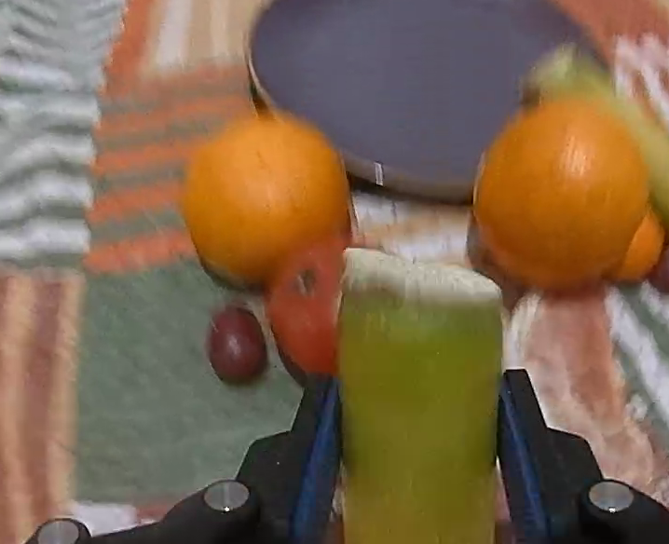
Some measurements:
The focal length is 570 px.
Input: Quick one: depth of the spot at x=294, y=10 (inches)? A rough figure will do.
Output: Its depth is about 12 inches.
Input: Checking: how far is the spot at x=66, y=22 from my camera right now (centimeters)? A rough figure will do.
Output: The camera is 33 centimeters from the spot at x=66, y=22.
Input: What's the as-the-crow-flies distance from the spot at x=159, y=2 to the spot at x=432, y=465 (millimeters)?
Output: It comes to 352 millimeters.
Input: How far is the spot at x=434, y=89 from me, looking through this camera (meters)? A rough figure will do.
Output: Looks like 0.28 meters.
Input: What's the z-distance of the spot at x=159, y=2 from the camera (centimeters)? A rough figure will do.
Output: Depth: 34 centimeters.
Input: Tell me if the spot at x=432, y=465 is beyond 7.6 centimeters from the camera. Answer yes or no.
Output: Yes.
